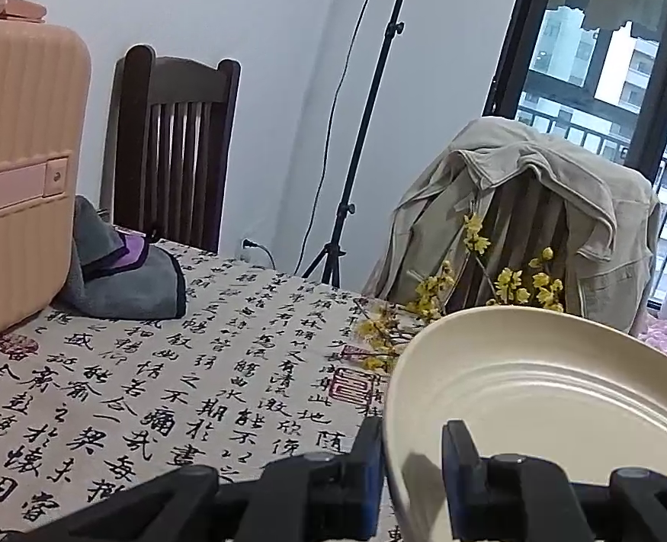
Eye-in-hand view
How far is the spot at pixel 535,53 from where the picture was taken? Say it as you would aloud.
six feet
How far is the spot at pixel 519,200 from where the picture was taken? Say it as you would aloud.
four feet
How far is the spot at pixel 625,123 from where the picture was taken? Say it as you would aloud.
seven feet
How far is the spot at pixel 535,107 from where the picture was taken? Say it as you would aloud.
seven feet
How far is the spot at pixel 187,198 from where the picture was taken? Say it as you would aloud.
four feet
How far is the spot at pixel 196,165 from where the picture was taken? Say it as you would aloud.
four feet
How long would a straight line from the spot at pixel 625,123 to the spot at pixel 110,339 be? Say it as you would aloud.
seven feet
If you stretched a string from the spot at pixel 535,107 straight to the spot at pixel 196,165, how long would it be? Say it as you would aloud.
five feet
